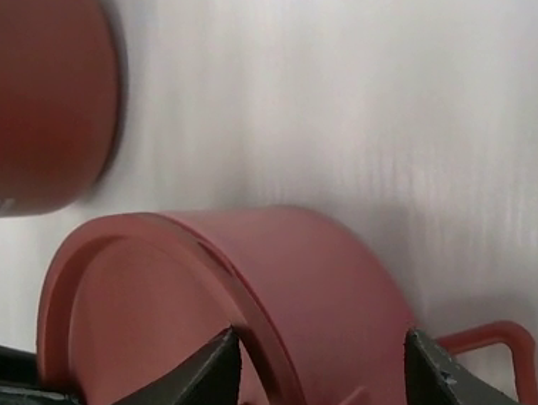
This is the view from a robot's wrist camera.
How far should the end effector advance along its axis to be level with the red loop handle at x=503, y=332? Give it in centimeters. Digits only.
1.2
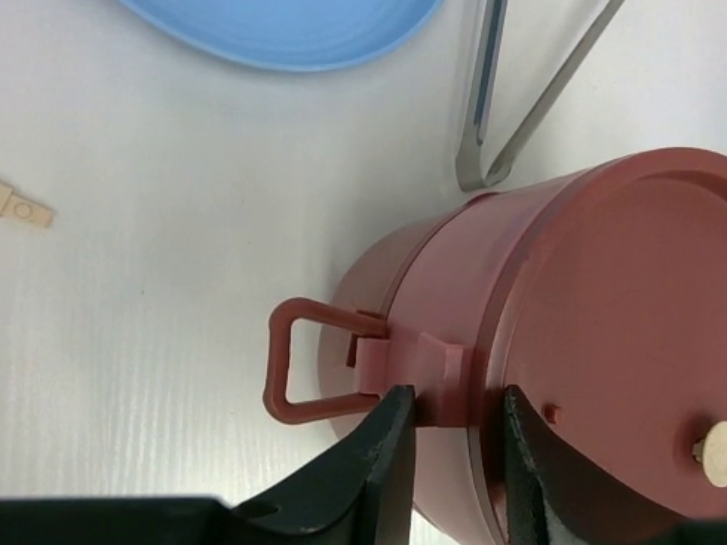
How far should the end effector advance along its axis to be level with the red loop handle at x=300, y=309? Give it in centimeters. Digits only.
3.5
